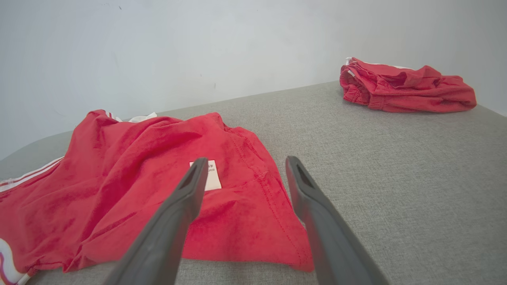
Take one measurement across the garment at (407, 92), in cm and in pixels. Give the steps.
True size ≈ 5.7 cm
Edges: (405, 112), (410, 69)
Size in the image = √((410 − 405)² + (112 − 69)²) = 43 px
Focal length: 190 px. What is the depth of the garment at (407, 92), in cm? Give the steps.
Depth = focal length × true size ÷ size in the image = 190 × 5.7 ÷ 43 = 25.2 cm
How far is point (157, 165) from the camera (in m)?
0.21
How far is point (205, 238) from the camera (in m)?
0.15
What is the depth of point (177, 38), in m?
0.54
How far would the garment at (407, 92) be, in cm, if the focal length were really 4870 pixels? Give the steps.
Depth = focal length × true size ÷ size in the image = 4870 × 5.7 ÷ 43 = 645.6 cm
